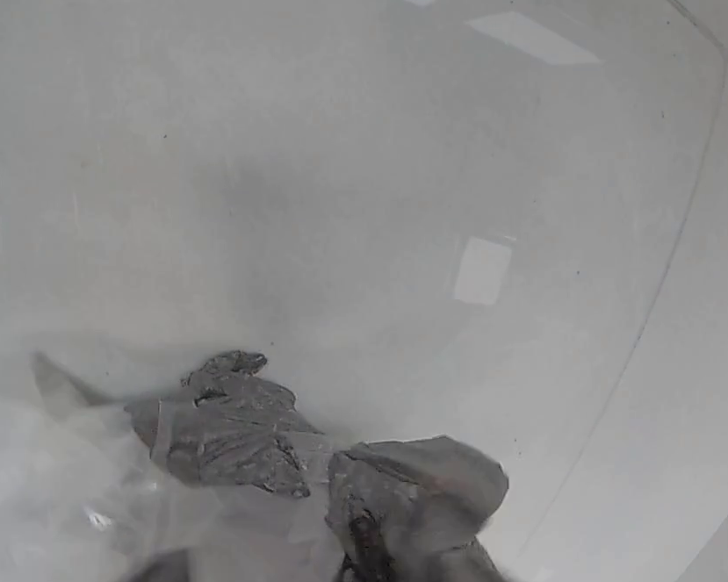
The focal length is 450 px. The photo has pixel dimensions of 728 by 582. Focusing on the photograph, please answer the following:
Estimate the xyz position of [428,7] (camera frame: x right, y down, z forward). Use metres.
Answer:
(0.020, -0.081, 0.120)

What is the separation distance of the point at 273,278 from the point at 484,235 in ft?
0.243

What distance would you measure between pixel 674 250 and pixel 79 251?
0.828ft

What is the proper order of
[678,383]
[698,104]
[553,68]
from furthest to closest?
[678,383], [698,104], [553,68]

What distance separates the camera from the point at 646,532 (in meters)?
0.358

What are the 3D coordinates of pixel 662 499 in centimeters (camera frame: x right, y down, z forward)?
(26.5, 17.5, 33.9)

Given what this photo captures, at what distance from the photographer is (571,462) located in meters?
0.241

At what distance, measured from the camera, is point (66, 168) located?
9.8 centimetres

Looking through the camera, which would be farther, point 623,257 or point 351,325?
point 623,257

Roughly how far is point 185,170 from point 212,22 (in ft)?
0.127

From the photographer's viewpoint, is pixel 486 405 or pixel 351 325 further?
pixel 486 405

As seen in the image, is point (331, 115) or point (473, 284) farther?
point (473, 284)

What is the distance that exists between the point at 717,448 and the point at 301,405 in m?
0.413

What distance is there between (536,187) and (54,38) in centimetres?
15.4

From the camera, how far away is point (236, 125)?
113 mm

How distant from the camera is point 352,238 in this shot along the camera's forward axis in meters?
0.138

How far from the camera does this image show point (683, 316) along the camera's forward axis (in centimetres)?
23.4

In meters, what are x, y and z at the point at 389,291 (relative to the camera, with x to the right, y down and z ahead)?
(0.009, 0.000, 0.150)

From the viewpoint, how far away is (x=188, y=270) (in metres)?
0.122

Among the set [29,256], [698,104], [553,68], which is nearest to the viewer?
[29,256]

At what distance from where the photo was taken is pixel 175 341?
0.127 metres

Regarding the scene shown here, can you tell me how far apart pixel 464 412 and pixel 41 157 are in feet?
0.577

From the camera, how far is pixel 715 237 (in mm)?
221
